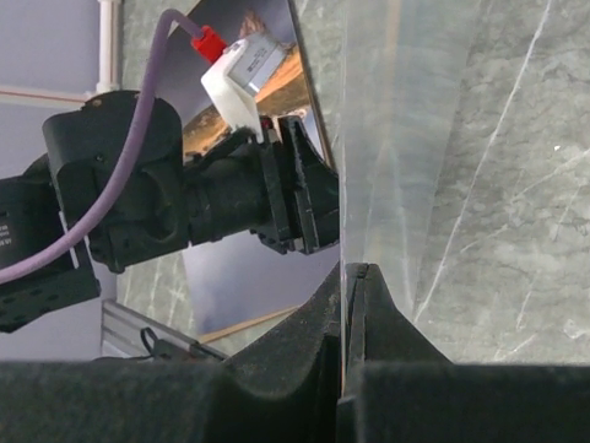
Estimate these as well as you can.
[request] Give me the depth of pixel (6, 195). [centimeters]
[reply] It's roughly 33.2 cm from the lens.
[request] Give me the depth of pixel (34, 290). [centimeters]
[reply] It's roughly 32.7 cm from the lens.
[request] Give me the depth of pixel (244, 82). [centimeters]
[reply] It's roughly 36.7 cm from the lens.
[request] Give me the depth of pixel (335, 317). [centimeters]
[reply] It's roughly 9.9 cm from the lens.
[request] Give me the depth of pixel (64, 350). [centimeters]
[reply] It's roughly 91.9 cm from the lens.
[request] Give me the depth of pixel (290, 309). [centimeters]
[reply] It's roughly 56.7 cm from the lens.
